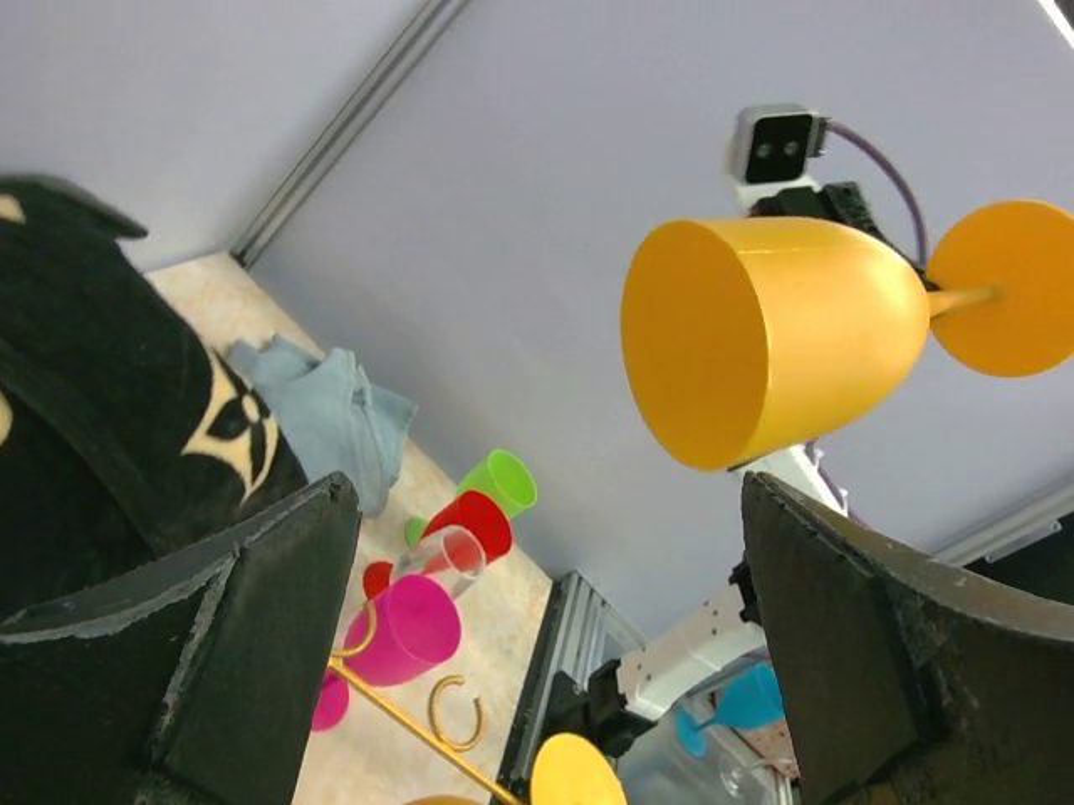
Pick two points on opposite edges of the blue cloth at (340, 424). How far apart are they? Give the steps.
Actual span ≈ 25.6 cm
Opposite edges: (240, 342), (398, 471)
Apparent span = √((398 - 240)² + (471 - 342)²) = 204 px
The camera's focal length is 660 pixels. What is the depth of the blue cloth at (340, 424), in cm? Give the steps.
Distance from the camera = focal length · actual span / apparent span = 660 · 25.6 / 204 = 82.8 cm
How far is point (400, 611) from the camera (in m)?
0.578
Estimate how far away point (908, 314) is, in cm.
21.2
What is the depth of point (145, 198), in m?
0.684
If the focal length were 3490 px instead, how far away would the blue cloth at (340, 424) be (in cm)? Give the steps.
Distance from the camera = focal length · actual span / apparent span = 3490 · 25.6 / 204 = 438.0 cm
